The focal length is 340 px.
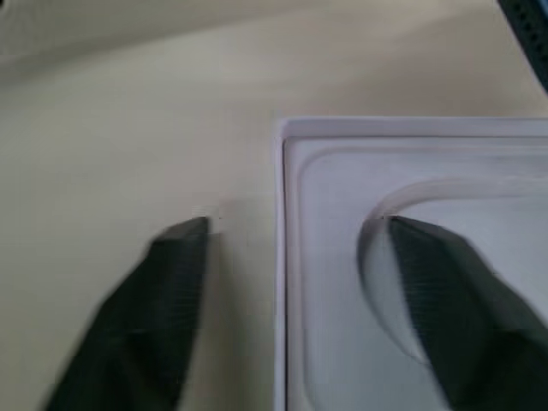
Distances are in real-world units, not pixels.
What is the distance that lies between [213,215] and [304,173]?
0.034 meters

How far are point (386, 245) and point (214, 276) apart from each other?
52mm

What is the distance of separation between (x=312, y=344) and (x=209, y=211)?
1.97 inches

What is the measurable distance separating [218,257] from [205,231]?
14 mm

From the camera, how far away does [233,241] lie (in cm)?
10.4

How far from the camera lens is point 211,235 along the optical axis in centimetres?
10.5

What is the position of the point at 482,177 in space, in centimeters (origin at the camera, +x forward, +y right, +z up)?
(11.9, 7.5, 1.0)

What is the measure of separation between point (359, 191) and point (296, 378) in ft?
0.198

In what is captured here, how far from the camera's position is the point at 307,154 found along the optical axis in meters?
0.120

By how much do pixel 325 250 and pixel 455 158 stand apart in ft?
0.199

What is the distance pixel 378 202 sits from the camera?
0.111m

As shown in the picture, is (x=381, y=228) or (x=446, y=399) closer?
(x=446, y=399)

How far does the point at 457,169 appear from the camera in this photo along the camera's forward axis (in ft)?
0.392

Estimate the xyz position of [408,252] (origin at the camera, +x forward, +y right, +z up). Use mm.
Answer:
(86, 35, -12)

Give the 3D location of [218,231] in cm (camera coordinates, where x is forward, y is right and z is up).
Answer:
(10.6, -1.6, -0.8)

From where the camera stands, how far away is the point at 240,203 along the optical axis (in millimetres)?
110

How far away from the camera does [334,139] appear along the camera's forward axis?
0.404ft

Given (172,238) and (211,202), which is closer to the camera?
(172,238)

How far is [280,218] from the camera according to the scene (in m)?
0.107

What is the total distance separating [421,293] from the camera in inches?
3.12

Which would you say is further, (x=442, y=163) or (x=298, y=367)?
(x=442, y=163)
